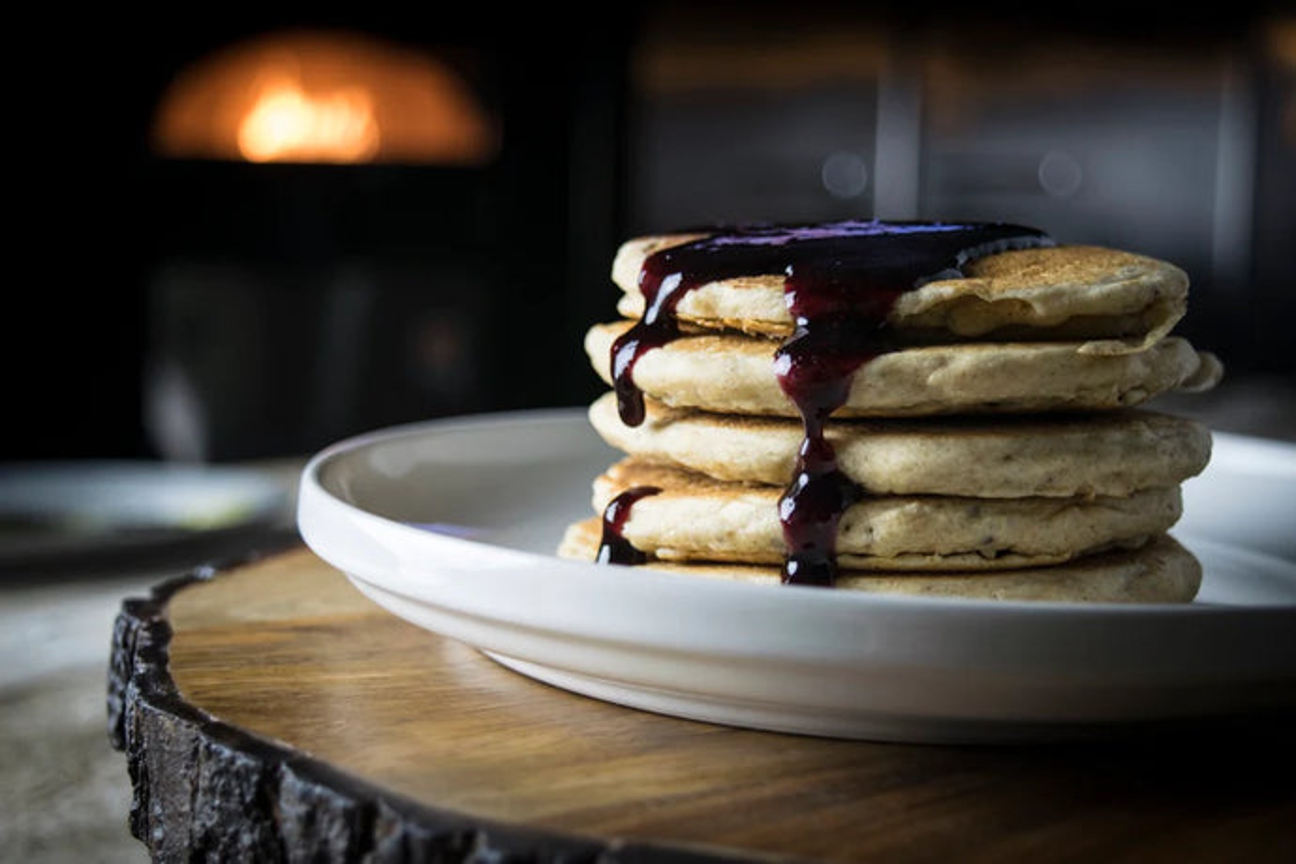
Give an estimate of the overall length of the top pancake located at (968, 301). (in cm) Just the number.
10.5
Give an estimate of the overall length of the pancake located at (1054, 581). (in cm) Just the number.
12.0
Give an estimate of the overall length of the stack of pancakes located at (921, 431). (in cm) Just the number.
11.0
